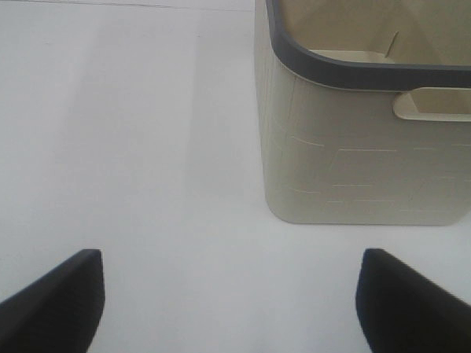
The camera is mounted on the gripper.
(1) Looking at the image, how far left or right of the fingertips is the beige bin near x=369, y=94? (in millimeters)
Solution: It comes to 95 mm to the right.
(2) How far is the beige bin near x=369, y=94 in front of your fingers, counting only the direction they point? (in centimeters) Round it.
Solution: 16 cm forward.
